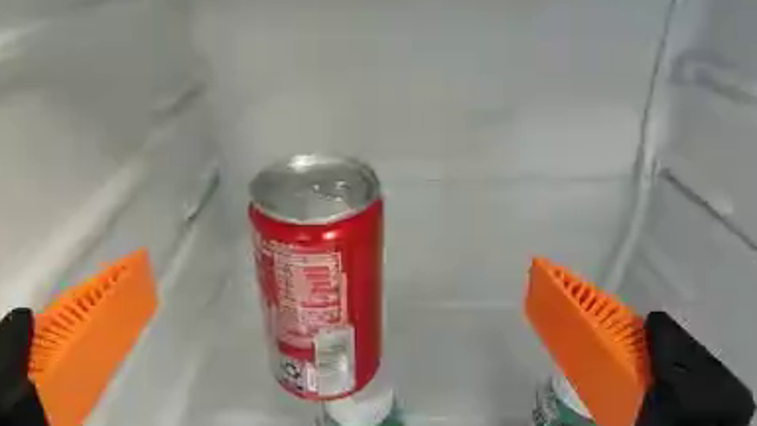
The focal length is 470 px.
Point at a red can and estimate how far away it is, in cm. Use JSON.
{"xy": [316, 210], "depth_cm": 18.3}
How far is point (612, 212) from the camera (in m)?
0.431
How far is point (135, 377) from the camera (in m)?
0.255
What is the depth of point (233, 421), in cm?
39.6
